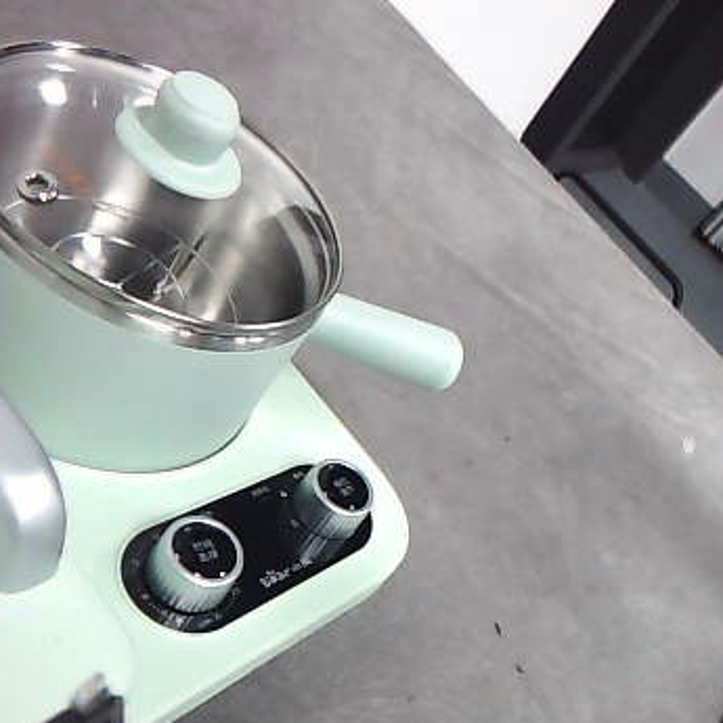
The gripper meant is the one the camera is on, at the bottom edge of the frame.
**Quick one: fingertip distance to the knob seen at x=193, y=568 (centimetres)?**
25.9

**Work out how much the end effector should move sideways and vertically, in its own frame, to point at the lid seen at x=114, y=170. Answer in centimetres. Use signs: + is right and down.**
(-11.8, -5.7)

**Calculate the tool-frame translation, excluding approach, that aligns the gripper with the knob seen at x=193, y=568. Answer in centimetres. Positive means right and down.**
(-9.1, 8.7)

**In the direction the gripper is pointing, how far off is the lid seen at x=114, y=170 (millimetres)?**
273

